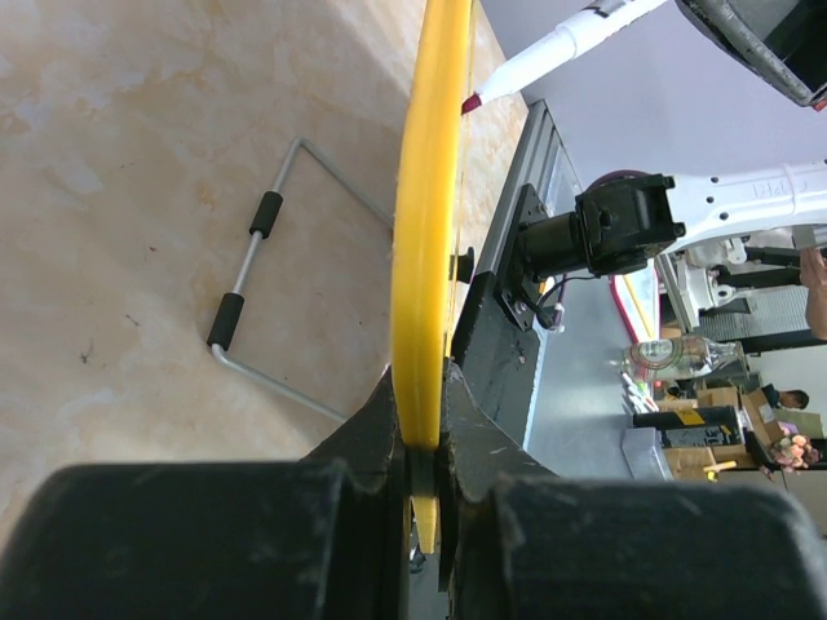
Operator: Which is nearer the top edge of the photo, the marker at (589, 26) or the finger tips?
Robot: The marker at (589, 26).
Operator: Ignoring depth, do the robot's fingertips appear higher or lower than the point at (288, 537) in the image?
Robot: Higher.
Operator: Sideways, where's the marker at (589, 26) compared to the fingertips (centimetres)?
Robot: 4.4 cm right.
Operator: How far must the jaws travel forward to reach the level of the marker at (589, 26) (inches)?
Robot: 2.5 in.
